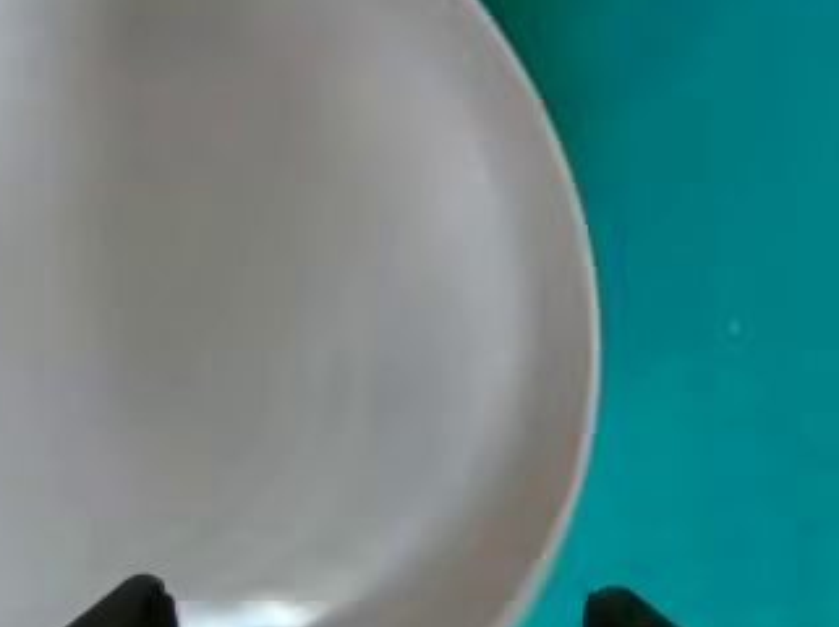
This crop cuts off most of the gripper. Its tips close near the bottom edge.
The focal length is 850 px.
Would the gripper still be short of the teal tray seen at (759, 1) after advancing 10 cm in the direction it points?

nope

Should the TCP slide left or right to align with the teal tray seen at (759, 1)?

right

